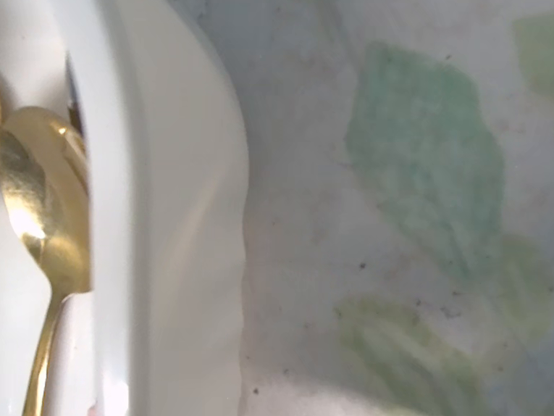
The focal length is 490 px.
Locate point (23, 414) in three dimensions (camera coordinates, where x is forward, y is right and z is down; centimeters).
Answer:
(15.2, -7.9, 6.1)

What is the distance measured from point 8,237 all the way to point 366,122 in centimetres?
11.0

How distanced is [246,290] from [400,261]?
0.040m

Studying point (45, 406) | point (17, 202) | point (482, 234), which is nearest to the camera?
point (482, 234)

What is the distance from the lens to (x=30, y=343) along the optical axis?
0.499 ft

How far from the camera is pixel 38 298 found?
0.487ft

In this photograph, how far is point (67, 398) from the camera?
5.90 inches

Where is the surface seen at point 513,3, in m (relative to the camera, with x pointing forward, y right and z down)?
(0.100, 0.048, -0.038)

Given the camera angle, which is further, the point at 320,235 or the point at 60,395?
the point at 60,395

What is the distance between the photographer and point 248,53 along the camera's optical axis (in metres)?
0.119

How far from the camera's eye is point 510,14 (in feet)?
0.328

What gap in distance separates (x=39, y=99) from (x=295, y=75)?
7.1 cm

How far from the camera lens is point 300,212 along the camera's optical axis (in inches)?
4.70

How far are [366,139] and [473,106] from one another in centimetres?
2.4

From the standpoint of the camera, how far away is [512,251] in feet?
0.346

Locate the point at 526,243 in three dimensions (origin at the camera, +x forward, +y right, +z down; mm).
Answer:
(104, 55, 8)

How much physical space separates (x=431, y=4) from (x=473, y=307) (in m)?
0.063

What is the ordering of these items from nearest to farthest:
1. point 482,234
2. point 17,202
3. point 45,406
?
point 482,234, point 17,202, point 45,406

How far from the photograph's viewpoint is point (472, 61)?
103mm

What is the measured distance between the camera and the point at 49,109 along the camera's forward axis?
0.428 ft

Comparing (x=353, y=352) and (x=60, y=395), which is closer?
(x=353, y=352)

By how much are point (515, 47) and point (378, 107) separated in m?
0.030

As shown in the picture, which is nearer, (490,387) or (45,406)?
(490,387)
